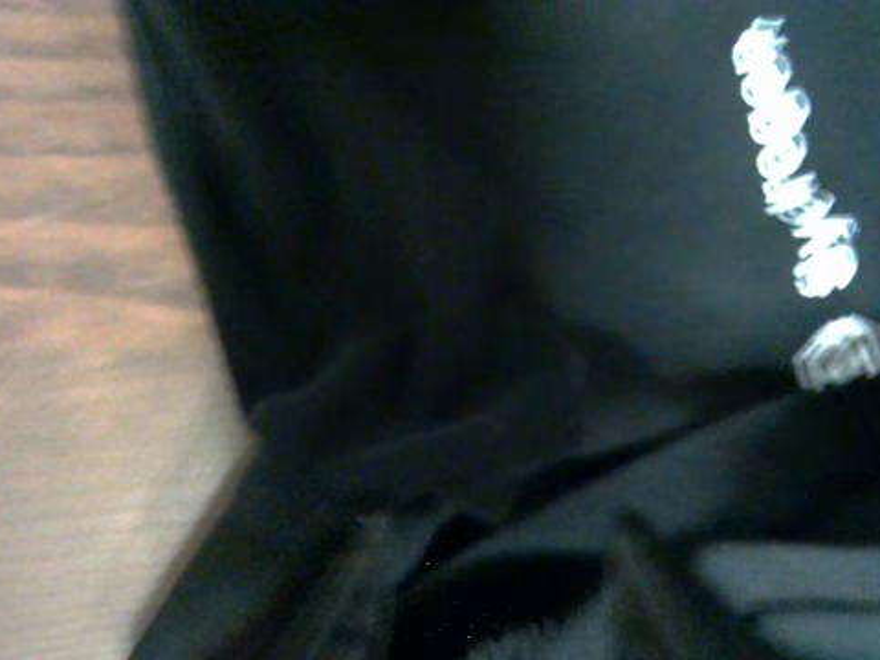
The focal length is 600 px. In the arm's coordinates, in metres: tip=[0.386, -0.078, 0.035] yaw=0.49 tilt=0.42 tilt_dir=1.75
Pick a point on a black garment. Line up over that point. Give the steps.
Black garment: at (495, 257)
Where the gripper would land: (460, 473)
Offset right in the image ≈ 0.008 m
Offset up in the image ≈ 0.048 m
Image right, in the arm's axes = (cos(yaw), sin(yaw)) = (cos(0.49), sin(0.49)) = (0.882, 0.471)
Image up, in the arm's axes = (-sin(yaw), cos(yaw)) = (-0.471, 0.882)
Move = offset right × image right + offset up × image up = 0.008 × (0.882, 0.471) + 0.048 × (-0.471, 0.882) = (-0.016, 0.046) m
Goal = tip + move = (0.386, -0.078) + (-0.016, 0.046) = (0.370, -0.032) m
Distance to move = √((-0.016)² + 0.046²) = 0.049 m
Lined up to begin with (within 0.02 m)? 0.049 ≥ 0.02, so no
